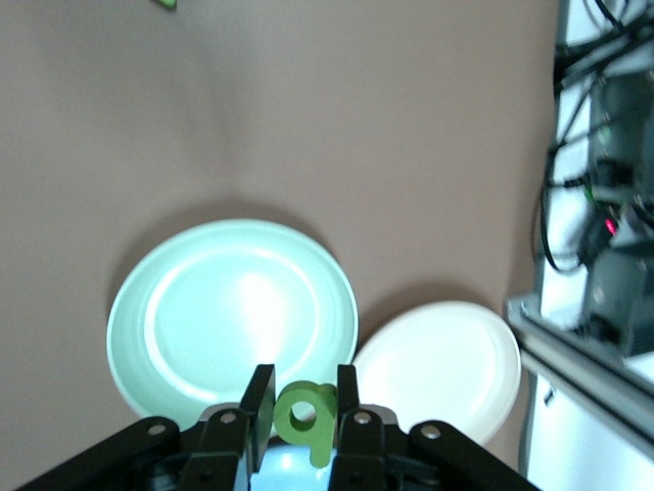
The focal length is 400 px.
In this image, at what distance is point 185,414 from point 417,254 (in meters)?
0.250

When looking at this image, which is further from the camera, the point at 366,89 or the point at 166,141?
the point at 366,89

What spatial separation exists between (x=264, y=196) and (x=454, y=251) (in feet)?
0.627

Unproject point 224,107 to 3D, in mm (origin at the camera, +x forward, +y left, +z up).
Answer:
(292, 78, 105)

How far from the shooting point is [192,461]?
0.091 metres

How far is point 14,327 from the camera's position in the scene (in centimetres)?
29.5

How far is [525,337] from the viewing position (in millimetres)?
395

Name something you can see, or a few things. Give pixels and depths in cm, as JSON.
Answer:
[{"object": "green letter", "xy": [306, 419], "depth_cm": 16.8}]

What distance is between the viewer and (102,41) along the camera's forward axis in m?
0.260

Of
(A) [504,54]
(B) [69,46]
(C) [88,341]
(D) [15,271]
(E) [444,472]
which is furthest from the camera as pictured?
(A) [504,54]

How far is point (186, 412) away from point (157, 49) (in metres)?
0.285

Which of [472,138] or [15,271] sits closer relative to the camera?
[15,271]

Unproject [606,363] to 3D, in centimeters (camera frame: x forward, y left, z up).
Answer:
(32.1, -22.6, -9.3)

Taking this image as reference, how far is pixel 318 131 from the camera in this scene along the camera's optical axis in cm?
31.5

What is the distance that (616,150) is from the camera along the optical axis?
0.361m

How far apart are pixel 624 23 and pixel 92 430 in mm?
582

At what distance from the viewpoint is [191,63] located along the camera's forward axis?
0.910ft

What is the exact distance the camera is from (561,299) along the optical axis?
17.16 inches
